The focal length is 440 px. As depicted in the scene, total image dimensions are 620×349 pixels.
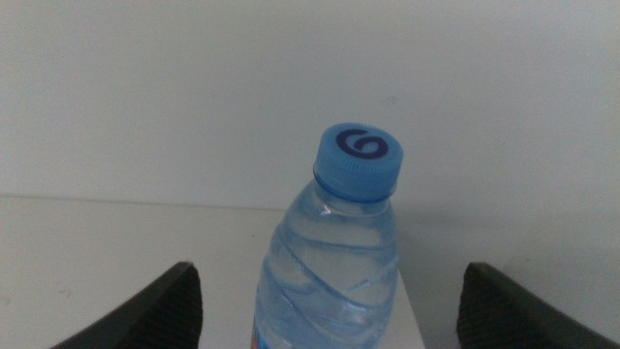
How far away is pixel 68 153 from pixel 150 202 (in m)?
0.07

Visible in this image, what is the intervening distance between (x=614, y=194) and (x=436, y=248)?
0.16 metres

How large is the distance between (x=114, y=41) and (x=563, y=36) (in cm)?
30.4

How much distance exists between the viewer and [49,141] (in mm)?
323

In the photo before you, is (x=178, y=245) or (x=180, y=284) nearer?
(x=180, y=284)

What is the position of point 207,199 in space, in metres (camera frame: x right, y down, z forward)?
(-0.085, 0.021, 0.366)

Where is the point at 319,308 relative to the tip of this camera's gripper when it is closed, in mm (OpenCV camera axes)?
(-2, 28, 76)

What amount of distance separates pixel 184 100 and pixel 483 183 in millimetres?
261

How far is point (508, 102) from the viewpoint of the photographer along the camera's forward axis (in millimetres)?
340

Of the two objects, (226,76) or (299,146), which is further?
(299,146)

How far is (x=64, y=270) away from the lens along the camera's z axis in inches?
11.47

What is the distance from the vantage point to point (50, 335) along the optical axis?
0.834 ft

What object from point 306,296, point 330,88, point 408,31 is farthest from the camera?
point 330,88

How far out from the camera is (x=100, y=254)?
307mm

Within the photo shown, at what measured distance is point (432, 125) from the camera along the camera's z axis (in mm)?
349

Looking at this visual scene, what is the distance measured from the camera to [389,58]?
311 mm

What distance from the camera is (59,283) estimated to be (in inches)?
11.16

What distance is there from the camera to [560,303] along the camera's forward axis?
1.262ft

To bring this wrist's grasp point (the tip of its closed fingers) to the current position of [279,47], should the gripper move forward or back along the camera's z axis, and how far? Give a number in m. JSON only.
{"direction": "forward", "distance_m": 0.181}

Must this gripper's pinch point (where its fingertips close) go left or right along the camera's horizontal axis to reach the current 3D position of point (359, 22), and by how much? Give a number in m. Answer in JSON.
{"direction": "right", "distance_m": 0.027}

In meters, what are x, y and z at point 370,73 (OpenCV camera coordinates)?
(0.044, -0.073, 0.317)

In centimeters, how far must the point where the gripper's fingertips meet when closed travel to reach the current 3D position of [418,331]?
20.3

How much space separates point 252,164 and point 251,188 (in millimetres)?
24

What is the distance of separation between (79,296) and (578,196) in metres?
0.40

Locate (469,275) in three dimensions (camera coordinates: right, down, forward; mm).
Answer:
(41, 26, 112)

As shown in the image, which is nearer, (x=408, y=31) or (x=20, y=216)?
(x=408, y=31)

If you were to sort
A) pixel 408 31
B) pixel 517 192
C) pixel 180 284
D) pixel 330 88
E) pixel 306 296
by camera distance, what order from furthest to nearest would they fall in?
1. pixel 517 192
2. pixel 330 88
3. pixel 408 31
4. pixel 306 296
5. pixel 180 284
